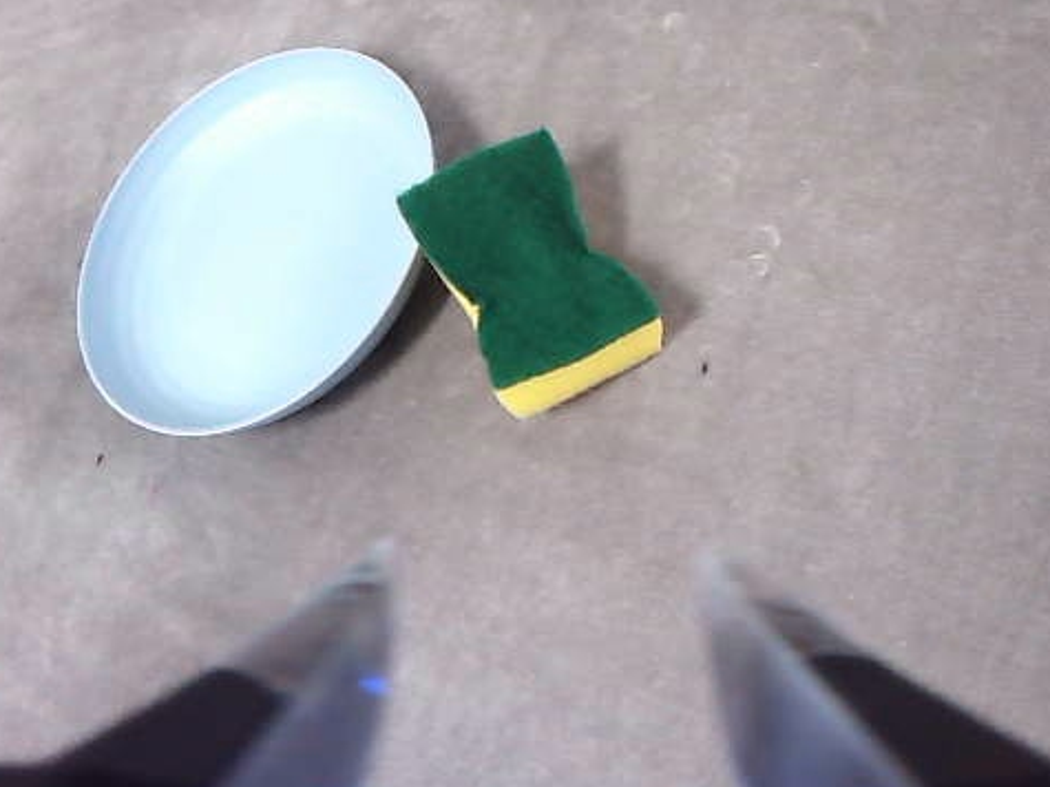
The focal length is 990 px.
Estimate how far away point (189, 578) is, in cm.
43.7
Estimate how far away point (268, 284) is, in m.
0.471
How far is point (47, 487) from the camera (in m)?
0.492
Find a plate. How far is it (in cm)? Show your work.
Location: (253, 248)
Edge pixels: (106, 397), (410, 93)
Span in the image = √((410 − 106)² + (397 − 93)²) = 430 px
True span ≈ 19.4 cm
Distance = focal length × true span / span in the image = 990 × 19.4 / 430 = 44.7 cm
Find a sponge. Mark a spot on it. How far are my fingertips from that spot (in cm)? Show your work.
Where the fingertips would meet: at (560, 623), depth ≈ 12.3 cm
Sponge: at (562, 319), depth ≈ 36.8 cm
Forward = object depth − fingertip depth = 36.8 − 12.3 = 24.5 cm
Right of the fingertips ≈ 0.3 cm
Down from the fingertips ≈ -5.4 cm
Straight-line distance = √(forward² + right² + down²) = √(24.5² + 0.3² + (-5.4)²) = 25.1 cm
